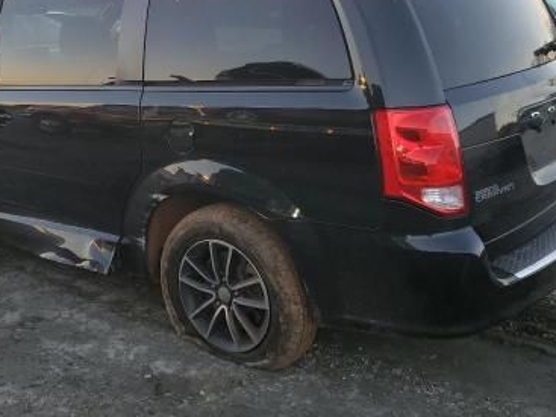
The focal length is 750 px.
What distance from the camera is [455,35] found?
2946 mm

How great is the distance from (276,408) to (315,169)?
989mm

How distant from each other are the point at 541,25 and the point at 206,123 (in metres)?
1.66

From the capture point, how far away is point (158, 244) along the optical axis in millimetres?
3584

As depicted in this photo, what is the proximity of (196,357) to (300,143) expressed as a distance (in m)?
1.21

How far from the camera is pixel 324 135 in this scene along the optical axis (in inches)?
112

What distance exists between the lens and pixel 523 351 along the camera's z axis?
11.7ft

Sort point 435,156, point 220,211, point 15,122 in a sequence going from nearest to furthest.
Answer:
point 435,156 → point 220,211 → point 15,122

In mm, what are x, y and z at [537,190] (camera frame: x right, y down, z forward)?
(1039, -77, 3164)

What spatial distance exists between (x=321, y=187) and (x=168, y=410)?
3.62ft

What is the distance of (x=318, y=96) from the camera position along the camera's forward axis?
286 centimetres

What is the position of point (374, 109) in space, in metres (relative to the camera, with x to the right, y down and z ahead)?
(0.35, -0.36, 2.74)

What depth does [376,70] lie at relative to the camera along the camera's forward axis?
2745 millimetres

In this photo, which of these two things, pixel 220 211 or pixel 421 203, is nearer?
pixel 421 203

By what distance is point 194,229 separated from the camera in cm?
332

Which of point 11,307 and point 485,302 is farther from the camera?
point 11,307

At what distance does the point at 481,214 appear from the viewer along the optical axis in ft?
9.35

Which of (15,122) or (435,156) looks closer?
(435,156)

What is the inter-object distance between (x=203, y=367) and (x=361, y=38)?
1.61 meters

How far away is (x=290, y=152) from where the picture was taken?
2941mm

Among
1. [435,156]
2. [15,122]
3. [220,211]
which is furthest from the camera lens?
[15,122]

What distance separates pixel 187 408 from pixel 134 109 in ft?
4.36

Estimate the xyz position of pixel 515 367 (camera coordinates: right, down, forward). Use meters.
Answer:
(1.02, 0.69, 3.43)
